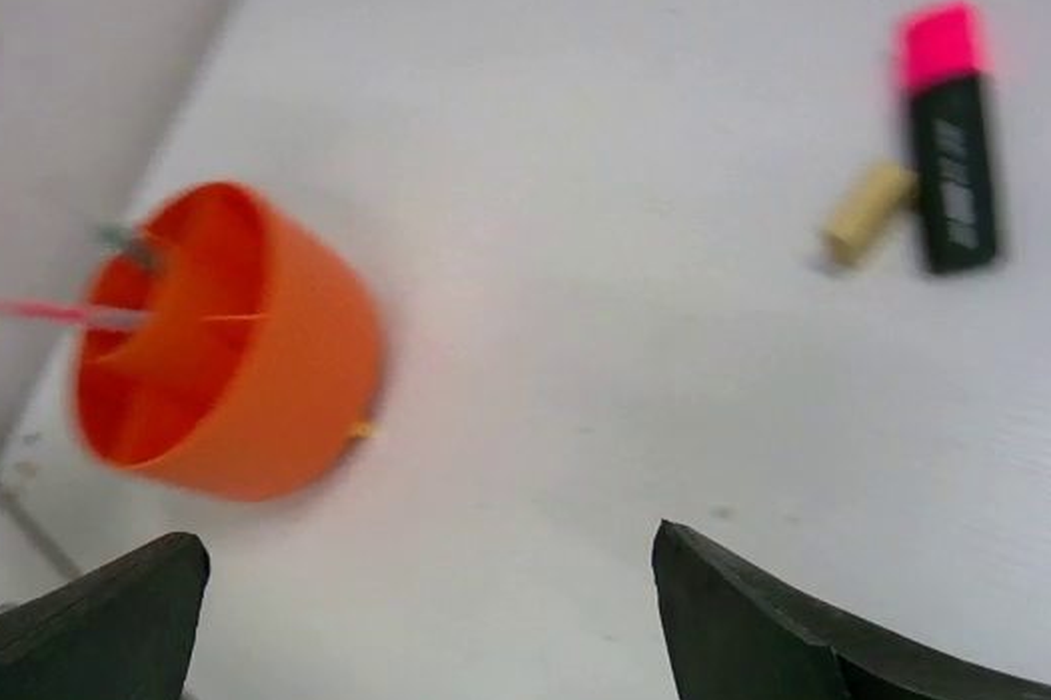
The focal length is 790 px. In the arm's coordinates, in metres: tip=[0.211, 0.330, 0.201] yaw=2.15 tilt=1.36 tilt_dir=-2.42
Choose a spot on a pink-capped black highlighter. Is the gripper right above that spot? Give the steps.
Pink-capped black highlighter: at (946, 83)
Where the gripper would land: (714, 669)
Offset right in the image ≈ 0.121 m
Offset up in the image ≈ 0.192 m
Image right, in the arm's axes = (cos(yaw), sin(yaw)) = (cos(2.15), sin(2.15)) = (-0.547, 0.837)
Image up, in the arm's axes = (-sin(yaw), cos(yaw)) = (-0.837, -0.547)
Move = offset right × image right + offset up × image up = 0.121 × (-0.547, 0.837) + 0.192 × (-0.837, -0.547) = (-0.227, -0.004) m
Goal = tip + move = (0.211, 0.330) + (-0.227, -0.004) = (-0.016, 0.326) m
Distance to move = √((-0.227)² + (-0.004)²) = 0.227 m
Lined up (within 0.02 m)? 0.227 ≥ 0.02, so no
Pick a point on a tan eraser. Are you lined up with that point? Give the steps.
Tan eraser: at (866, 209)
Where the gripper would land: (714, 669)
Offset right in the image ≈ 0.086 m
Offset up in the image ≈ 0.149 m
Image right, in the arm's axes = (cos(yaw), sin(yaw)) = (cos(2.15), sin(2.15)) = (-0.547, 0.837)
Image up, in the arm's axes = (-sin(yaw), cos(yaw)) = (-0.837, -0.547)
Move = offset right × image right + offset up × image up = 0.086 × (-0.547, 0.837) + 0.149 × (-0.837, -0.547) = (-0.172, -0.010) m
Goal = tip + move = (0.211, 0.330) + (-0.172, -0.010) = (0.039, 0.320) m
Distance to move = √((-0.172)² + (-0.010)²) = 0.172 m
Lined up (within 0.02 m)? 0.172 ≥ 0.02, so no
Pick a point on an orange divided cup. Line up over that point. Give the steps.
Orange divided cup: at (240, 389)
Where the gripper would land: (714, 669)
Offset right in the image ≈ -0.149 m
Offset up in the image ≈ 0.114 m
Image right, in the arm's axes = (cos(yaw), sin(yaw)) = (cos(2.15), sin(2.15)) = (-0.547, 0.837)
Image up, in the arm's axes = (-sin(yaw), cos(yaw)) = (-0.837, -0.547)
Move = offset right × image right + offset up × image up = -0.149 × (-0.547, 0.837) + 0.114 × (-0.837, -0.547) = (-0.014, -0.187) m
Goal = tip + move = (0.211, 0.330) + (-0.014, -0.187) = (0.197, 0.143) m
Distance to move = √((-0.014)² + (-0.187)²) = 0.188 m
Lined up before moving (within 0.02 m)? 0.188 ≥ 0.02, so no
